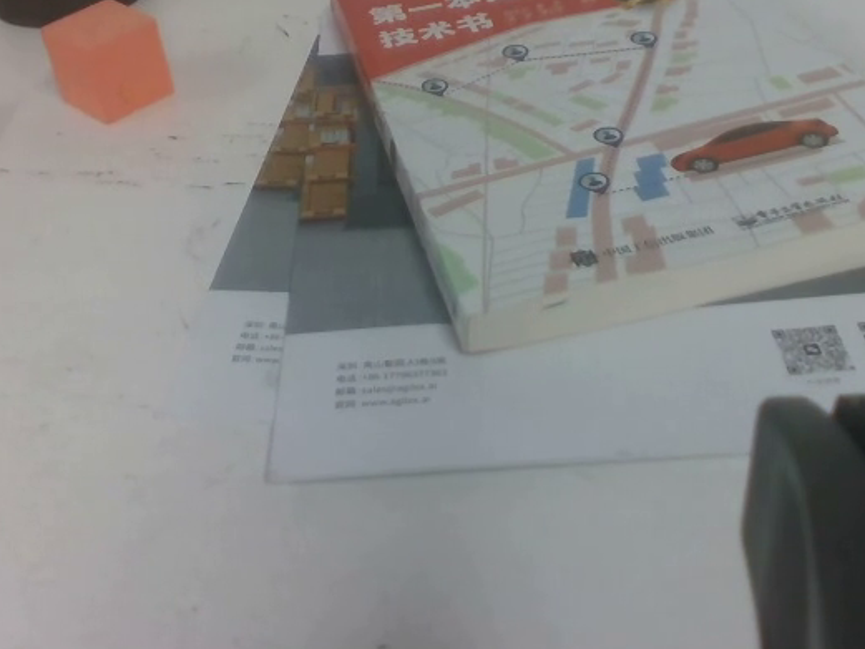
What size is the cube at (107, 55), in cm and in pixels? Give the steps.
True size ~ 4.7 cm
Edges: (87, 9), (133, 112)
Apparent size = sqrt((133 - 87)**2 + (112 - 9)**2) = 113 px
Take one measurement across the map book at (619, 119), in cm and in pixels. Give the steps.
True size ~ 17.9 cm
Edges: (396, 172), (850, 65)
Apparent size = sqrt((850 - 396)**2 + (172 - 65)**2) = 466 px
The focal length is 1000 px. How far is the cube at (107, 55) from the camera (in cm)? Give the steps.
Distance from the camera = focal length * true size / apparent size = 1000 * 4.7 / 113 = 41.6 cm
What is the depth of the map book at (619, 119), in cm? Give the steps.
Distance from the camera = focal length * true size / apparent size = 1000 * 17.9 / 466 = 38.4 cm
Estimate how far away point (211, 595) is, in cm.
25.5
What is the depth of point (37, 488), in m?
0.286
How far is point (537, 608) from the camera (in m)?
0.245
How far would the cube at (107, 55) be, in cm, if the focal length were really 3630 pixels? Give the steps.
Distance from the camera = focal length * true size / apparent size = 3630 * 4.7 / 113 = 151.0 cm
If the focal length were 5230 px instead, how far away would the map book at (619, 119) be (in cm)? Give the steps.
Distance from the camera = focal length * true size / apparent size = 5230 * 17.9 / 466 = 200.9 cm
